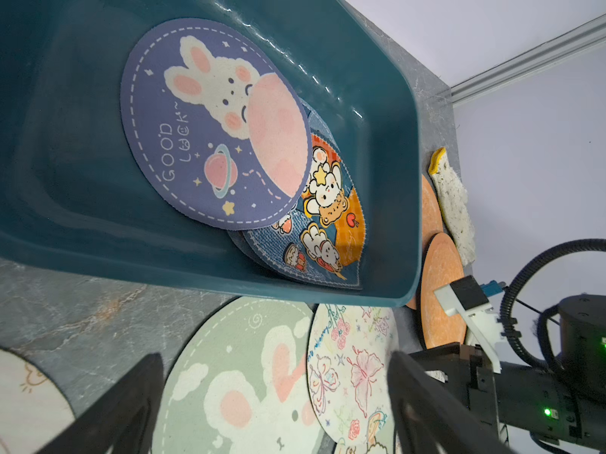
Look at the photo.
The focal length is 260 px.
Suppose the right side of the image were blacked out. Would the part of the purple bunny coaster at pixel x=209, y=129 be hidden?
No.
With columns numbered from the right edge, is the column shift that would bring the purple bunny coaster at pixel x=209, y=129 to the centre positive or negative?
Negative.
